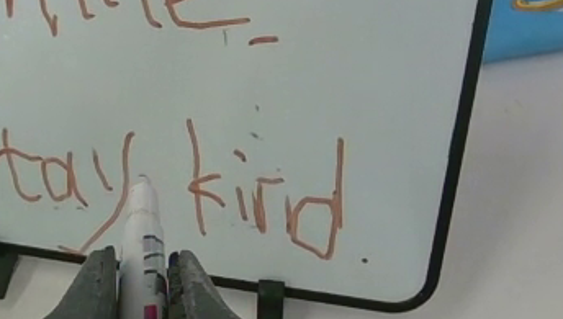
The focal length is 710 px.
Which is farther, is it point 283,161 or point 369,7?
point 283,161

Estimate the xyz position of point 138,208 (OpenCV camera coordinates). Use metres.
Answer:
(-0.035, 0.012, 0.167)

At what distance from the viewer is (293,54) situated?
31.9 centimetres

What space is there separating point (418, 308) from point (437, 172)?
9.1 cm

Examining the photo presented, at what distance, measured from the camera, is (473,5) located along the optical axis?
12.06 inches

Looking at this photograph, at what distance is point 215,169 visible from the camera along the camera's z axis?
0.34m

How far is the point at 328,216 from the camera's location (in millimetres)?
341

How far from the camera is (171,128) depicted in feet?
1.10

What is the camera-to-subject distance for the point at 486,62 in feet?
1.63

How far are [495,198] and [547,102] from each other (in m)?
0.09

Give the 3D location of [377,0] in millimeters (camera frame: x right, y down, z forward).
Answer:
(38, -66, 309)

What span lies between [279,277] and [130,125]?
0.10 meters

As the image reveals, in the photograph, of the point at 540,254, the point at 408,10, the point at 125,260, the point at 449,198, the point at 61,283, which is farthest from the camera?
the point at 540,254

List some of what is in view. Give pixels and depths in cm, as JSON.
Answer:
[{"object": "white marker", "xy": [141, 280], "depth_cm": 12.9}]

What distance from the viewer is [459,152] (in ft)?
1.07

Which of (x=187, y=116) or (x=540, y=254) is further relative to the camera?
(x=540, y=254)

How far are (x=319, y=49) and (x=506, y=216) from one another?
0.17 m

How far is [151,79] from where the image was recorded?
0.33 m
